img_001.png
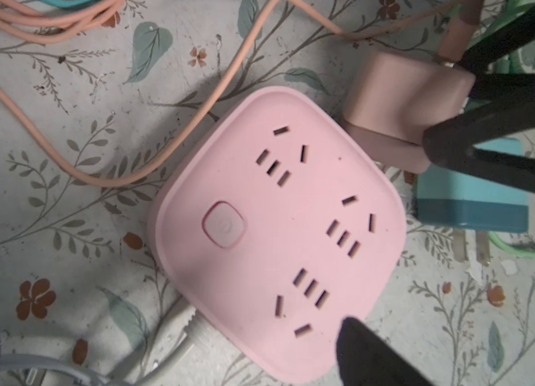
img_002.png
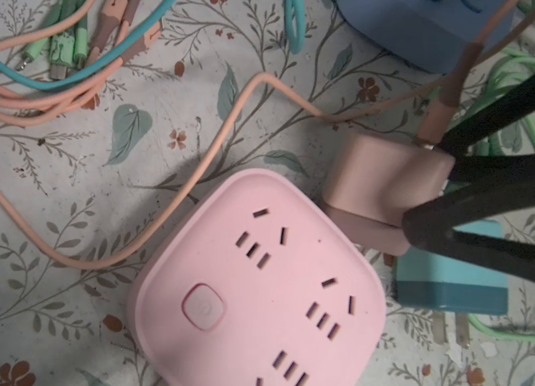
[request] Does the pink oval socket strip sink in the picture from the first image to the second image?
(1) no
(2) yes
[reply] 2
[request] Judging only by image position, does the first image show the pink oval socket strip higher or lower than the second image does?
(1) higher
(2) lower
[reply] 1
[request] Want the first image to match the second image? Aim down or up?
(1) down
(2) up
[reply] 2
